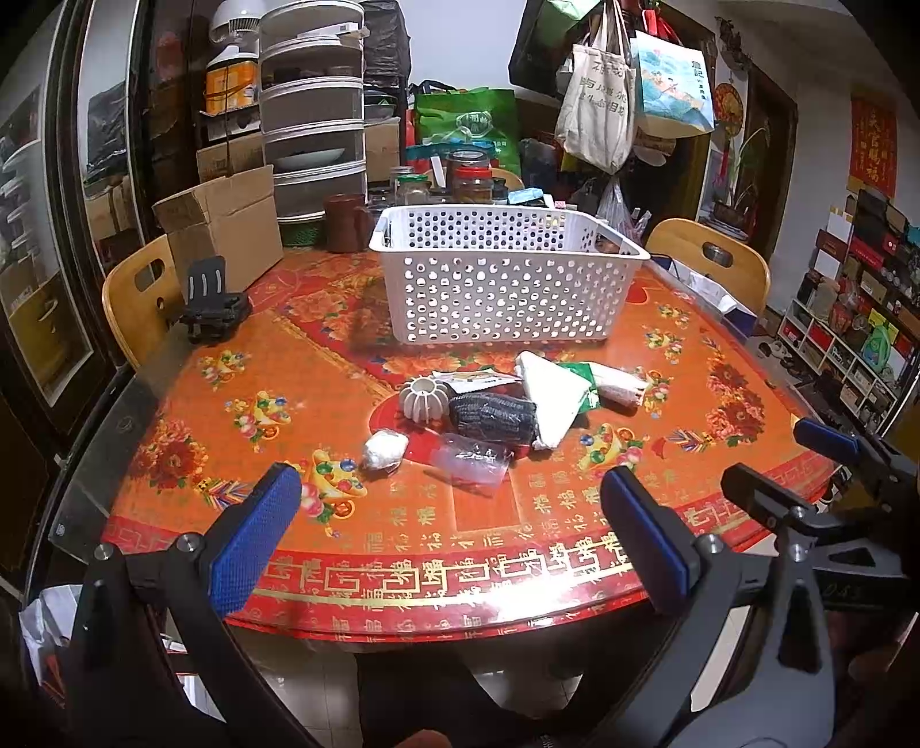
**Question:** Should the robot plan a narrower path for the white basket @ (500, 282) than for the dark roll?
**Answer:** no

**Question:** If the dark roll rested centered on top of the white basket @ (500, 282), would it hide the white basket @ (500, 282) from a camera looking straight down?
**Answer:** no

